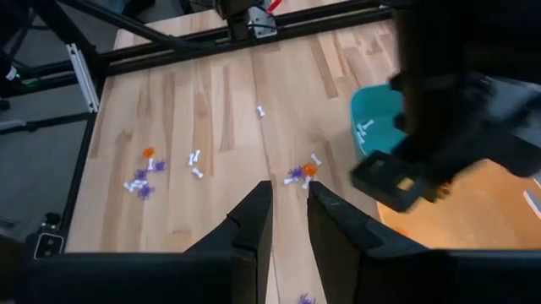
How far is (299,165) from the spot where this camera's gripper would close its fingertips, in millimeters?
387

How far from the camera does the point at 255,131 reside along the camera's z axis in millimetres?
544

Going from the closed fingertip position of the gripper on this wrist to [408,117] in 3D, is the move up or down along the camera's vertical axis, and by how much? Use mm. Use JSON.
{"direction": "up", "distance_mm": 45}

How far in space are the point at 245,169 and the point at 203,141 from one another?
112 mm

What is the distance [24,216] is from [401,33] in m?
2.038

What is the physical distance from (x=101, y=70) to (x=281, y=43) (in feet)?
1.495

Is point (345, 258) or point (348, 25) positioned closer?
point (345, 258)

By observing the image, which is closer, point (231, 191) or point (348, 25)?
point (231, 191)

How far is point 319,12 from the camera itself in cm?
67.0

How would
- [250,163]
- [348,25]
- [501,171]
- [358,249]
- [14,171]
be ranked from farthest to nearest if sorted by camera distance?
[14,171], [348,25], [250,163], [501,171], [358,249]

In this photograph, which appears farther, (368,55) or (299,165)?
(368,55)

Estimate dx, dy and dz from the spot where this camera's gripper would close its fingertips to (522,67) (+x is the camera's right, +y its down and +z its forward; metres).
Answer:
(0.117, -0.060, 0.026)

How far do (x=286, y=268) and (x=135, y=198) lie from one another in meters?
0.302

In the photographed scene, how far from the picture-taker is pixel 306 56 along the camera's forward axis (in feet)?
2.055

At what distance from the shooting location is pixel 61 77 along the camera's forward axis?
69.9 cm

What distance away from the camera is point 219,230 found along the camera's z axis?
67mm

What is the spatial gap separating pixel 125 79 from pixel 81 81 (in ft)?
0.307

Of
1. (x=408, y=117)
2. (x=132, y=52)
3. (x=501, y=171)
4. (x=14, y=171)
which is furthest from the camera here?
(x=14, y=171)

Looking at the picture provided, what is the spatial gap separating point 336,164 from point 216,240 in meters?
0.442

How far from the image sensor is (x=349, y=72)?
585mm

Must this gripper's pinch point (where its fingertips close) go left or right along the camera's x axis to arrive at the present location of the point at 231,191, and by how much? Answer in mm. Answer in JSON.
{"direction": "left", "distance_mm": 76}

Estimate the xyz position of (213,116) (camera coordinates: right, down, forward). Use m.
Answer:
(-0.115, -0.070, 0.577)

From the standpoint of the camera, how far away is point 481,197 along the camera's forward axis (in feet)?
1.356

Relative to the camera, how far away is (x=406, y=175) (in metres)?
0.205

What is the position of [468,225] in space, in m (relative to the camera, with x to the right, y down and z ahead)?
(0.296, 0.112, 0.400)

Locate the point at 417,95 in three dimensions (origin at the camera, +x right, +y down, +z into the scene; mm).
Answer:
(113, -42, 206)

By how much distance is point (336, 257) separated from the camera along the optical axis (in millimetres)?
76
